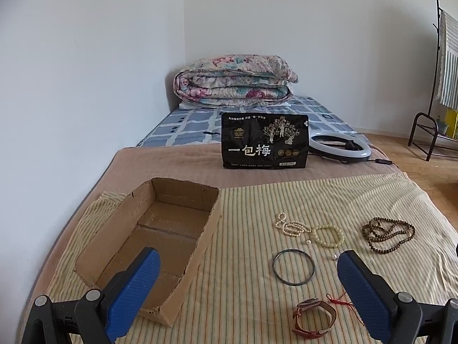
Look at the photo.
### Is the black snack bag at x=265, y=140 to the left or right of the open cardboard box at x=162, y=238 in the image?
right

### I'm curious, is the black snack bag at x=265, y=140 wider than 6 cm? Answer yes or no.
Yes.

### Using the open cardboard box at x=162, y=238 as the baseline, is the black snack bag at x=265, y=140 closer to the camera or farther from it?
farther

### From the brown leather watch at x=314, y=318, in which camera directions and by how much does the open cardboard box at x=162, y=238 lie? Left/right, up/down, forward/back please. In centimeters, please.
left 24.8 / up 9.1 / forward 11.4

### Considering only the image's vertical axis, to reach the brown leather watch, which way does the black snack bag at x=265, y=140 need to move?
down

